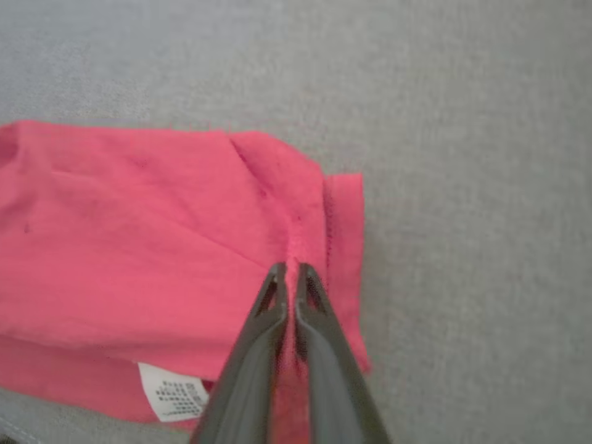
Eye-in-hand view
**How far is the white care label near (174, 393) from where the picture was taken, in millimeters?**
139mm

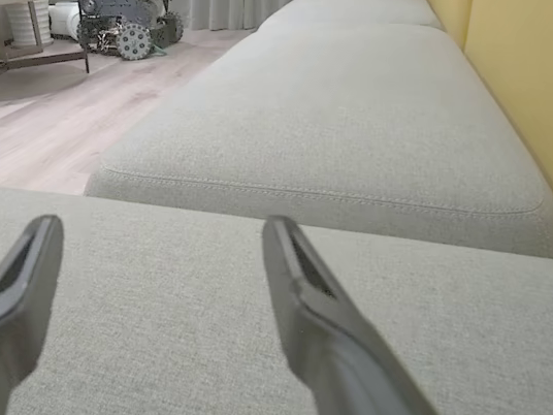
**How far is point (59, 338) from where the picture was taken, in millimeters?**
286mm

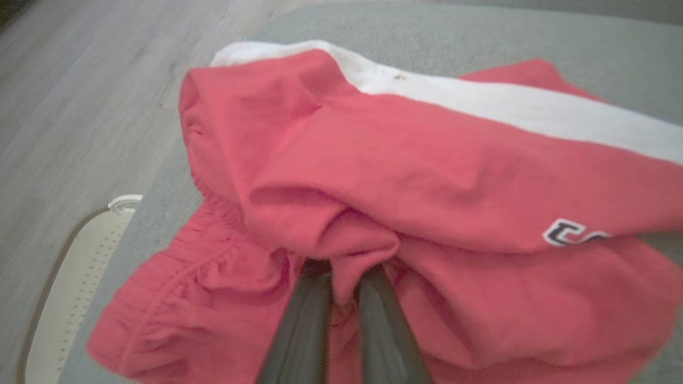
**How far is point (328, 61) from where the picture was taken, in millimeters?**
120mm

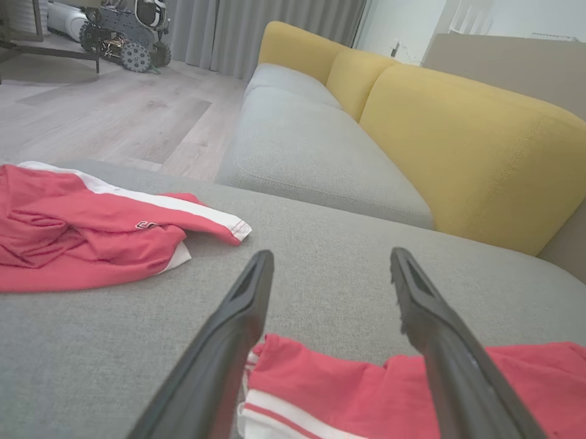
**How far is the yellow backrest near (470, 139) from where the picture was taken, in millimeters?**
764mm

